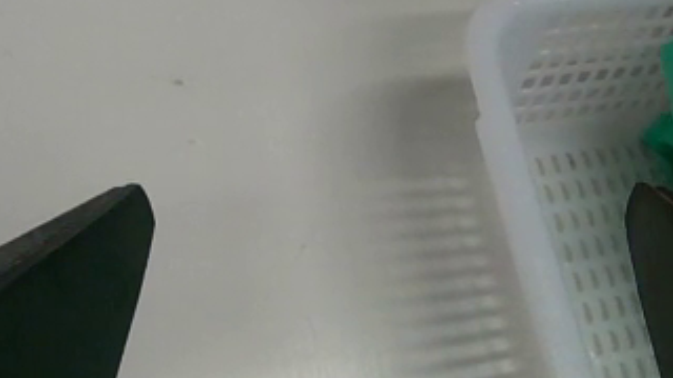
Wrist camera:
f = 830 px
What's the straight-line gap from fingertip to the basket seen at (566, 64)? I need it in centimetres. Tell me briefly. Answer: Estimated at 27.0 centimeters.
